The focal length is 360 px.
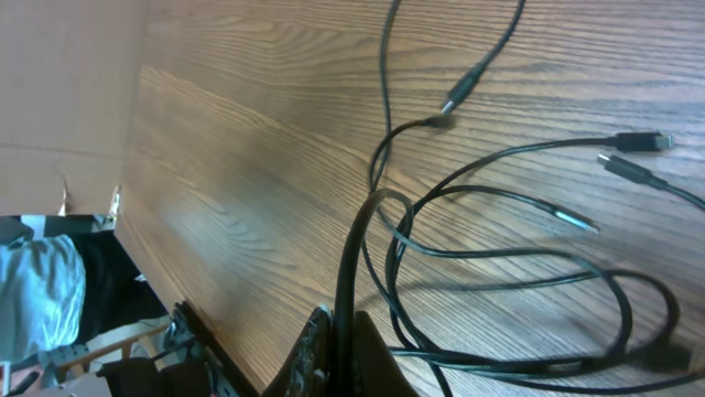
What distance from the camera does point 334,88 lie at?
0.415 metres

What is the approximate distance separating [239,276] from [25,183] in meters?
0.582

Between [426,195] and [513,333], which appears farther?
[426,195]

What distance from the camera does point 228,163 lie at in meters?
0.555

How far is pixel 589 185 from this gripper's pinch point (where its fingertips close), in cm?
23.8

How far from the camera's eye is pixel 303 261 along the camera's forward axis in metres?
0.442

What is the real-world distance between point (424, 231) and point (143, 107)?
721 millimetres

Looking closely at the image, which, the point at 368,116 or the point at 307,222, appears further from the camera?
the point at 307,222

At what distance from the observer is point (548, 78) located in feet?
0.893

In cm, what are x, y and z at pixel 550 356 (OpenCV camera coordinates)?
(15.2, 12.0, 26.7)

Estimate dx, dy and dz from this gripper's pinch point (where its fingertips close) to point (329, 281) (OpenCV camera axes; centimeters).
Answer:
(-2.2, 6.3, 31.9)

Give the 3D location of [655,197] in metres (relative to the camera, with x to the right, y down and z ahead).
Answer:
(0.200, 0.001, 0.230)

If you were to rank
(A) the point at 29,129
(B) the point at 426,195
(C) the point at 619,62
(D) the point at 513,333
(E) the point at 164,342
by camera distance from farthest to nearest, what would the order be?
(A) the point at 29,129 > (E) the point at 164,342 > (B) the point at 426,195 > (D) the point at 513,333 > (C) the point at 619,62

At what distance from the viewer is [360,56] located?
0.392 m

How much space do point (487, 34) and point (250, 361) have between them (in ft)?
1.637

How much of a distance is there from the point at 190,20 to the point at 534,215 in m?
0.668

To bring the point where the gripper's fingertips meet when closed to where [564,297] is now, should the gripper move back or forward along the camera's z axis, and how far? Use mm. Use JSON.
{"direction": "forward", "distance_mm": 167}

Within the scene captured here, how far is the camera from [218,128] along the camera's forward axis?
0.577 m

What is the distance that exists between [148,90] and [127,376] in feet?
1.912

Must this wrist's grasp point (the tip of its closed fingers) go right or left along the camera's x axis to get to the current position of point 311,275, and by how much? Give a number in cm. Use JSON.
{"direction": "left", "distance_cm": 4.6}

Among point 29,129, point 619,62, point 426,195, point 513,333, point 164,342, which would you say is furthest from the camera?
point 29,129

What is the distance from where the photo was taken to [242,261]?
20.71 inches

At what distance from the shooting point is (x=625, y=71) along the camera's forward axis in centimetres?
24.2

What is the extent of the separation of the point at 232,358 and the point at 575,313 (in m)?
0.469

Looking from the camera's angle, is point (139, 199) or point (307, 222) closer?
point (307, 222)

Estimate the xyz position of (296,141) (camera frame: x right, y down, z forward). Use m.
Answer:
(-0.067, -0.070, 0.454)

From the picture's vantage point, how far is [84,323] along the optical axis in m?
0.957
